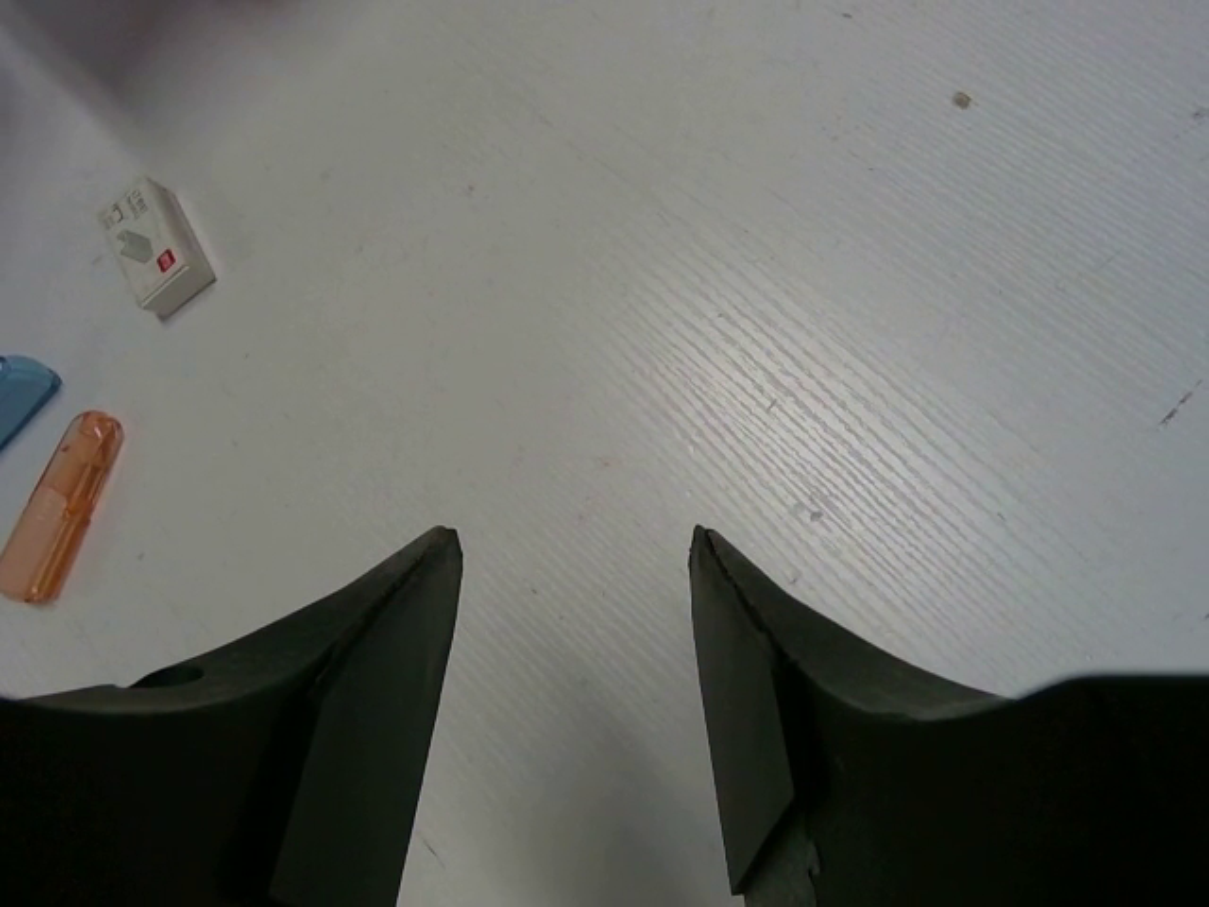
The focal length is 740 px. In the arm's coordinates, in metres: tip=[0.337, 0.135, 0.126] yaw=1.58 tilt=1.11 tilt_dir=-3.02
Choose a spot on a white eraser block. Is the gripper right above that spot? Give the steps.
White eraser block: at (153, 240)
Where the gripper would land: (660, 580)
Error right in the image ≈ -0.217 m
Error up in the image ≈ 0.146 m
Image right, in the arm's axes = (cos(yaw), sin(yaw)) = (cos(1.58), sin(1.58)) = (-0.009, 1.000)
Image up, in the arm's axes = (-sin(yaw), cos(yaw)) = (-1.000, -0.009)
Move = error right × image right + error up × image up = -0.217 × (-0.009, 1.000) + 0.146 × (-1.000, -0.009) = (-0.144, -0.218) m
Goal = tip + move = (0.337, 0.135) + (-0.144, -0.218) = (0.193, -0.083) m
Distance to move = √((-0.144)² + (-0.218)²) = 0.261 m
Lined up (within 0.02 m)? 0.261 ≥ 0.02, so no
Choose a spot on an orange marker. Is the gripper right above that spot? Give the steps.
Orange marker: at (44, 543)
Where the gripper would land: (660, 580)
Error right in the image ≈ -0.262 m
Error up in the image ≈ 0.016 m
Image right, in the arm's axes = (cos(yaw), sin(yaw)) = (cos(1.58), sin(1.58)) = (-0.009, 1.000)
Image up, in the arm's axes = (-sin(yaw), cos(yaw)) = (-1.000, -0.009)
Move = error right × image right + error up × image up = -0.262 × (-0.009, 1.000) + 0.016 × (-1.000, -0.009) = (-0.014, -0.262) m
Goal = tip + move = (0.337, 0.135) + (-0.014, -0.262) = (0.323, -0.127) m
Distance to move = √((-0.014)² + (-0.262)²) = 0.262 m
Lined up (within 0.02 m)? 0.262 ≥ 0.02, so no
